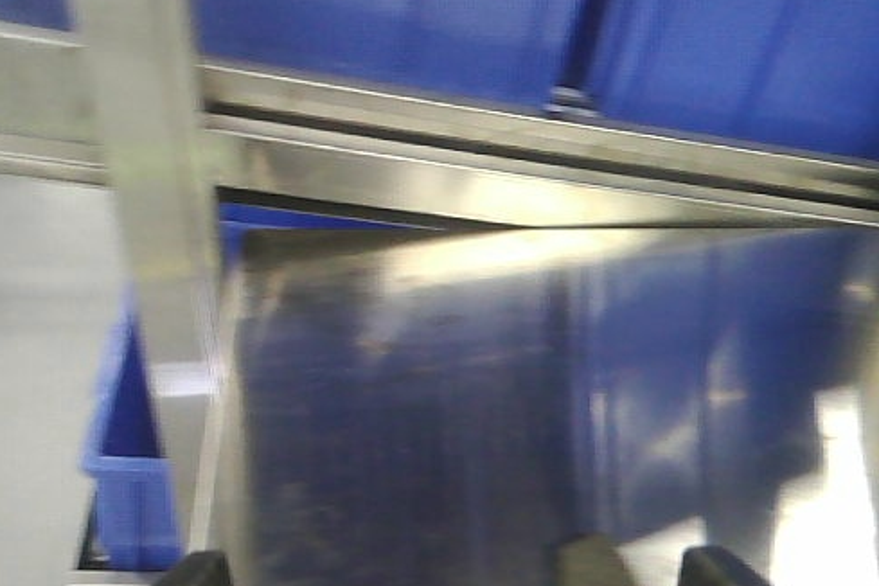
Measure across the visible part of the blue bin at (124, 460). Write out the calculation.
Actual span ≈ 24.8 cm
Edges: (104, 359), (147, 568)
Span in the image = √((147 - 104)² + (568 - 359)²) = 213 px
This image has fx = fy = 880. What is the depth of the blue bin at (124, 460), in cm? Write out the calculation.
Depth = focal length · actual span / span in the image = 880 · 24.8 / 213 = 102.5 cm
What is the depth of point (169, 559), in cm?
98.4
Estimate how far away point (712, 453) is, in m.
0.472
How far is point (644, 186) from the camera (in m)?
0.681
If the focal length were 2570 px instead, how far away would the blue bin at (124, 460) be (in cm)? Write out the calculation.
Depth = focal length · actual span / span in the image = 2570 · 24.8 / 213 = 299.2 cm
